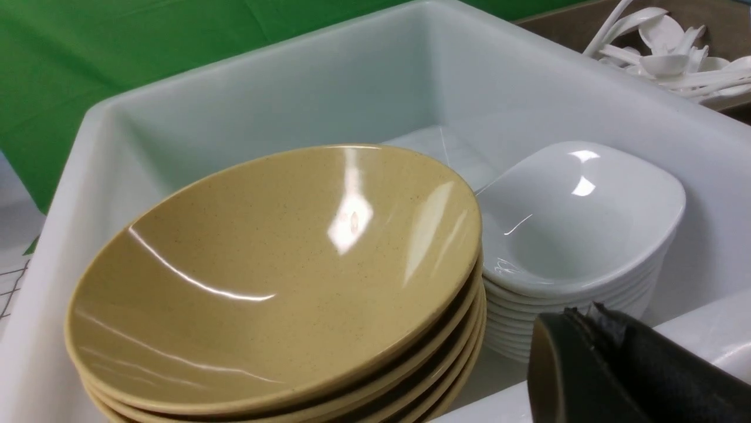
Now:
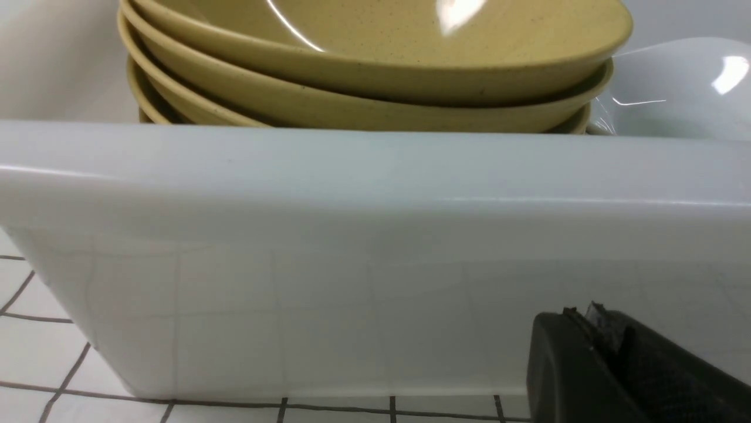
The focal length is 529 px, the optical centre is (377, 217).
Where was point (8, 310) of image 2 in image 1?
out of view
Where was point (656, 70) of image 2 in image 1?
[525, 185]
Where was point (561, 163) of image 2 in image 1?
out of view
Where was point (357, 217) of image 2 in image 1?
out of view
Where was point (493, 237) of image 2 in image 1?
out of view
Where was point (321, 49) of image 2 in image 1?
[254, 276]
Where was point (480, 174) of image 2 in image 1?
out of view
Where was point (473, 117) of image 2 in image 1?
[384, 381]
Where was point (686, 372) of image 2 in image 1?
on the gripper
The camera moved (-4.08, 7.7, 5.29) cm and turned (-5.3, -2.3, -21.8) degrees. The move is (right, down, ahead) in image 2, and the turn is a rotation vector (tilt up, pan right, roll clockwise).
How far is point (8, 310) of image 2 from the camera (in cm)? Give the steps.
Match in image 1: out of view, so can't triangulate
Estimated depth ≈ 25.3 cm
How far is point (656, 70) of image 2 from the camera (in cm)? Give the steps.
Match in image 1: (525, 185)
Lens distortion: small
Corrected for the turn = (525, 185) rotated by (5.3, 2.3, 21.8) degrees = (559, 199)
Disparity in y = 199 - 70 = 129 px
Pixels from centre = 199 - 217 = -18 px
Depth = (focal length * move down - pixels from centre * move ahead) / disparity = (529 * 7.7 - (-18) * 5.29) / 129 = (4073.3 - (-95.22)) / 129 = 4168.52 / 129 = 32.3 cm
